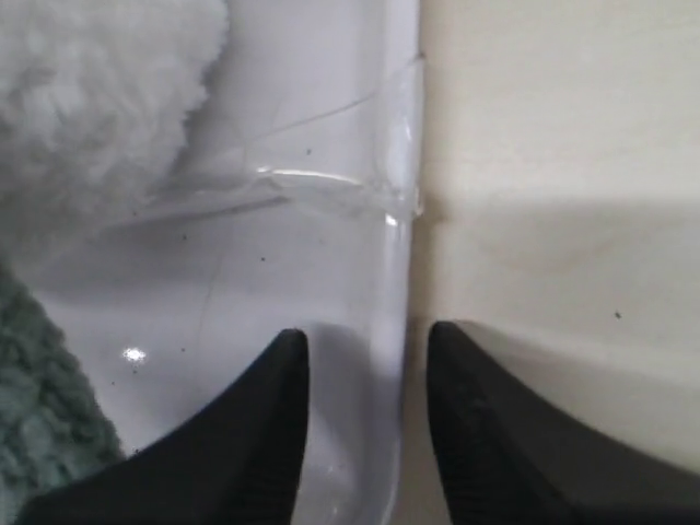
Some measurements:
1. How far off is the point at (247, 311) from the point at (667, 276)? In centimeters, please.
Best guess: 9.2 cm.
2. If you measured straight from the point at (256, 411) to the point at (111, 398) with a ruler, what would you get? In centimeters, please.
About 9.1 cm apart.
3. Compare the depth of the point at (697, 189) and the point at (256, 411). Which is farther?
The point at (697, 189) is further away.
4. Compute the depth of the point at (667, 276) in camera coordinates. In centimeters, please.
Approximately 10.5 cm.
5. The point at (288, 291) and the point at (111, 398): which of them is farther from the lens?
The point at (111, 398), by depth.
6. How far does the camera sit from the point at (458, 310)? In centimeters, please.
Roughly 12.0 cm.
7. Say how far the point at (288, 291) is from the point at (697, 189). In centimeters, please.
That's roughly 8.7 cm.
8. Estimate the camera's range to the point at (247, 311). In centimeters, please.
It's about 13.3 cm away.
